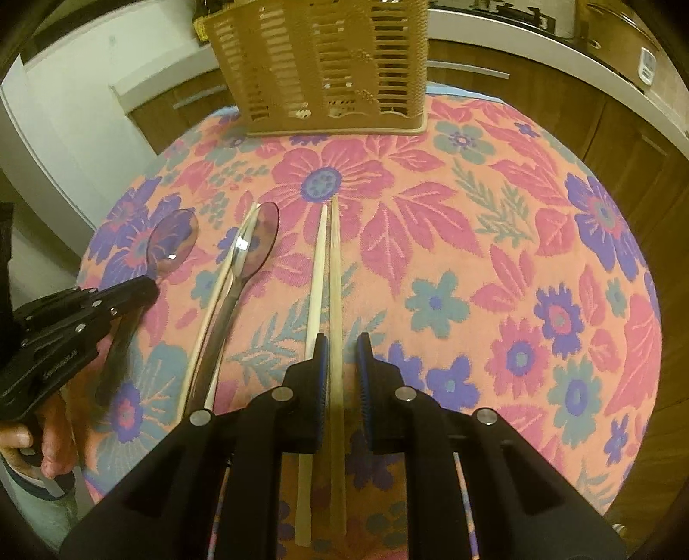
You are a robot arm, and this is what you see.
Question: Distance between the spot at 346,348 and the spot at 353,52 please
Report lengths in m. Roughly is fine. Number only.
Answer: 0.21

Question: How far does the camera sit from the spot at 181,225, in m? Roughly is fine. Number only.
Answer: 0.19

Question: Length of the straight line joining the spot at 200,241 and the spot at 380,175, in m? Roughly is fine. Number only.
Answer: 0.14

Question: Work out how far the spot at 419,180 is from the spot at 181,225. Report lengths in m. Roughly is fine. Number only.
Answer: 0.19

